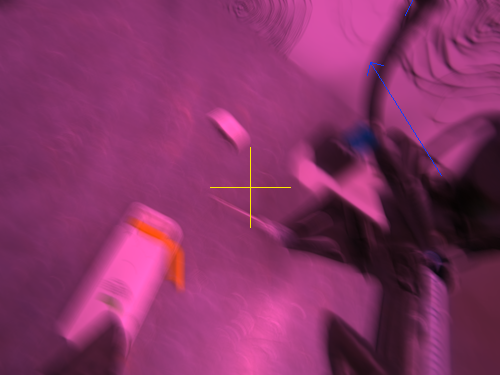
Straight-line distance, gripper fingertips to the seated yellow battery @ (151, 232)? 180 mm
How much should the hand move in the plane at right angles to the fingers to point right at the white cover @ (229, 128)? 15 mm to the right; 23 mm up
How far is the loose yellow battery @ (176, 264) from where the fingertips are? 170 mm
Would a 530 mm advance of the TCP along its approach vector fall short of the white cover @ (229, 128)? no
